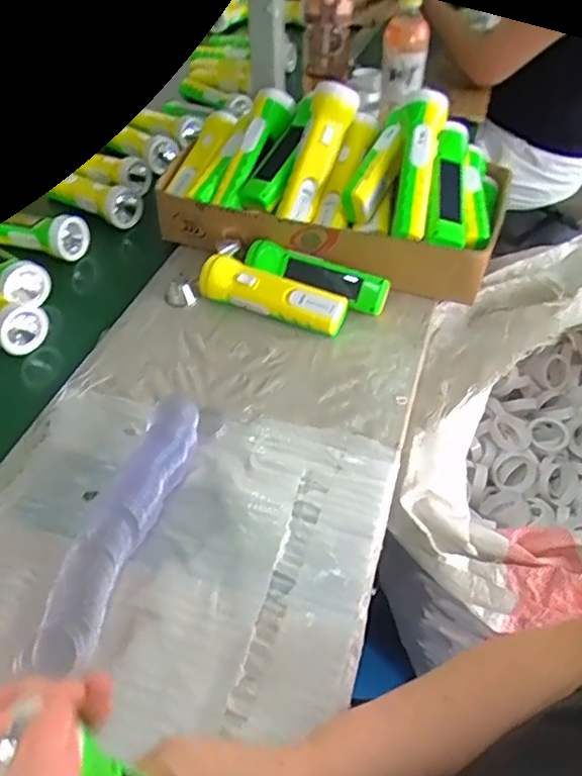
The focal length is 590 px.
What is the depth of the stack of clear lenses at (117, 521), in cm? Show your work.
Edges: (183, 400), (44, 674)
Real size ≈ 24.1 cm
Size in pixels = √((183 - 44)² + (674 - 400)²) = 307 px
Depth = focal length × real size / size in pixels = 590 × 24.1 / 307 = 46.3 cm
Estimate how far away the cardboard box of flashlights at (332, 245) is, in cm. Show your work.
Edges: (155, 200), (501, 227)
Real size ≈ 37.0 cm
Size in pixels = √((501 - 155)² + (227 - 200)²) = 347 px
Depth = focal length × real size / size in pixels = 590 × 37.0 / 347 = 62.9 cm
